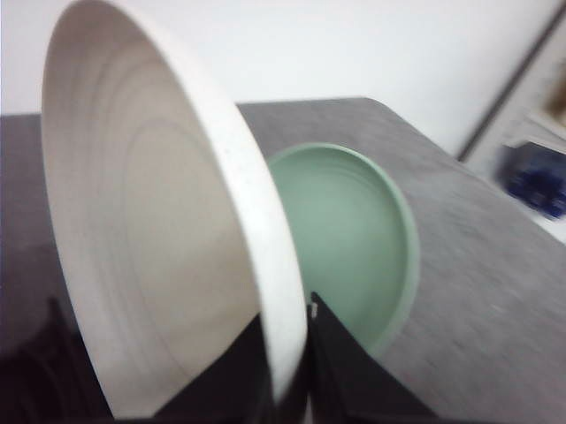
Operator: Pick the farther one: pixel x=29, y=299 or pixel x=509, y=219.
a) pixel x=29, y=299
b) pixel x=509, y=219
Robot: b
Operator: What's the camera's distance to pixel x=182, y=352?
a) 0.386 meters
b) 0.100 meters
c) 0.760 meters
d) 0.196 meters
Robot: d
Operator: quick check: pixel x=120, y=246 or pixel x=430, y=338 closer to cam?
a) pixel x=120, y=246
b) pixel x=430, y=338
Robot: a
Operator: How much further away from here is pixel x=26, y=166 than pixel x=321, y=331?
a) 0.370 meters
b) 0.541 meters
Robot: a
